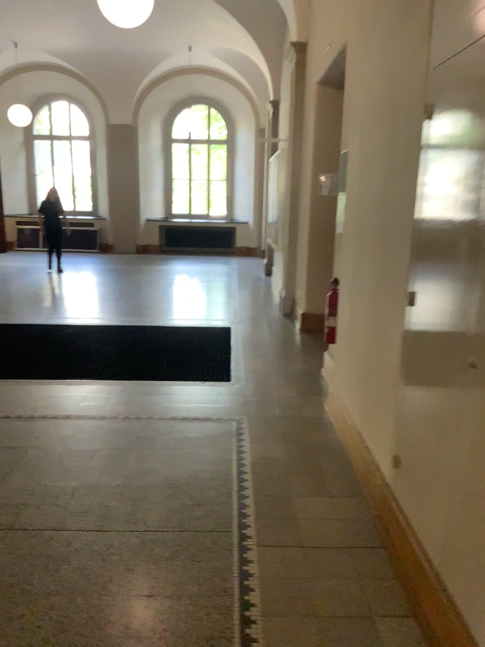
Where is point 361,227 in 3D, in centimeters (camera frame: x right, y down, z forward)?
(64, -47, 287)

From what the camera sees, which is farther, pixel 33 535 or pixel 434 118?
pixel 33 535

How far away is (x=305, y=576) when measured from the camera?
2137mm

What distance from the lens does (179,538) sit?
2.36 metres

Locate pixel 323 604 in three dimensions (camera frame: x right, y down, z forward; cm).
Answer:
(30, 106, 200)

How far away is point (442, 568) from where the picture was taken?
1.70 m

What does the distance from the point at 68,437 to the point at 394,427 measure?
2008 mm

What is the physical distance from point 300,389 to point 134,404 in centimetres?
131

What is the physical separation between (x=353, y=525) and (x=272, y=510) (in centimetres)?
38

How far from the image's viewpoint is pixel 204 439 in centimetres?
335

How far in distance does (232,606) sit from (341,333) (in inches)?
66.5

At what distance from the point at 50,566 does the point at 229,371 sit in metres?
2.63

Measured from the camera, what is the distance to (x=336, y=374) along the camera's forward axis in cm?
337

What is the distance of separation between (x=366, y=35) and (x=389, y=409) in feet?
6.68

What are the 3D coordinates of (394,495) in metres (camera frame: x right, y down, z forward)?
(0.65, 0.76, 2.29)

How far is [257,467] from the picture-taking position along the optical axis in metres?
3.02

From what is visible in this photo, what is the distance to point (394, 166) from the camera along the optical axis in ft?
7.68

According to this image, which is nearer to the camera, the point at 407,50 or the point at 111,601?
the point at 111,601

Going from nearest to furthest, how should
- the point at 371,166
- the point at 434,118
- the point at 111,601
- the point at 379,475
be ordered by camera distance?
the point at 434,118, the point at 111,601, the point at 379,475, the point at 371,166

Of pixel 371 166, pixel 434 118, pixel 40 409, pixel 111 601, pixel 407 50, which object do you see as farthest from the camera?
pixel 40 409

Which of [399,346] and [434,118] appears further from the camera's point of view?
[399,346]

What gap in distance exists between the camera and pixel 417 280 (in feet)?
6.17

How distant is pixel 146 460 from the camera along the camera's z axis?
3.05 metres
